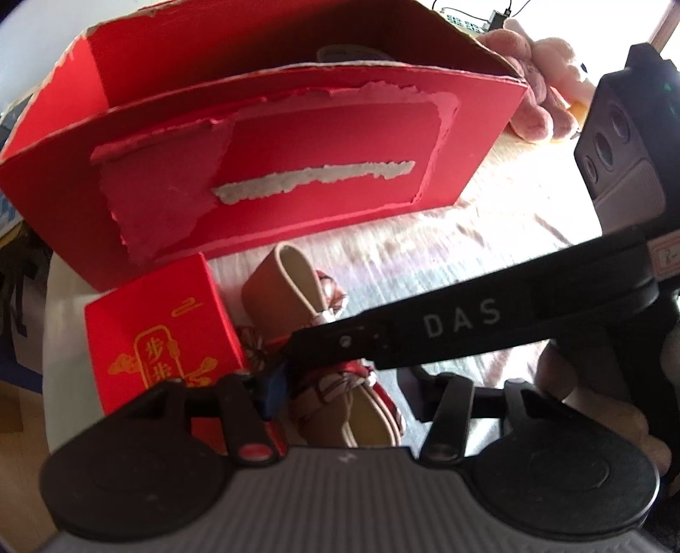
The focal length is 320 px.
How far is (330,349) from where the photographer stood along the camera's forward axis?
0.114 m

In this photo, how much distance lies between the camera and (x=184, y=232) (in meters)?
0.161

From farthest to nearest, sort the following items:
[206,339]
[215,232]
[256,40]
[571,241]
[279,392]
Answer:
[571,241] → [256,40] → [215,232] → [206,339] → [279,392]

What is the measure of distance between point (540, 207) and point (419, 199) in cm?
15.7

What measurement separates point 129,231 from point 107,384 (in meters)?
0.081

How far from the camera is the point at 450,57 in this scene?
0.190 metres

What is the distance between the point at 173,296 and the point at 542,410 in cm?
16.0

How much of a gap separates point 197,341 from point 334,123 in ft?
0.391

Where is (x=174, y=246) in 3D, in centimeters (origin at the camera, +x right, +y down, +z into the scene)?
(-10.4, -2.1, 16.7)

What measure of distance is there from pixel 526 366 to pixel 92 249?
11.61 inches

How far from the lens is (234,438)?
6.4 centimetres

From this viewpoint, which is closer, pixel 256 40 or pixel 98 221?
pixel 98 221

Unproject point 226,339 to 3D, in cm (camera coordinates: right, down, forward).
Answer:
(-5.7, 2.6, 13.5)

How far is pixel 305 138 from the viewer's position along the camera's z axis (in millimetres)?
137

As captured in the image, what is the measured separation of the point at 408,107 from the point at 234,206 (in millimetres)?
105

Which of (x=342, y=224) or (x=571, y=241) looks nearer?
(x=342, y=224)

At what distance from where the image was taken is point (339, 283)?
20.7 cm

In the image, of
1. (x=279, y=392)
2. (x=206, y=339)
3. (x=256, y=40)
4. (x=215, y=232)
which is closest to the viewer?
(x=279, y=392)

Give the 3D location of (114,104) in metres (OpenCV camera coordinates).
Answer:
(-0.228, -0.172, 0.205)

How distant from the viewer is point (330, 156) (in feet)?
0.507

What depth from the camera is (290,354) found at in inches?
5.14

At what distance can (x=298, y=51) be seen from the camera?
24.7 cm

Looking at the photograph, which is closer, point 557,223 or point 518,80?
point 518,80
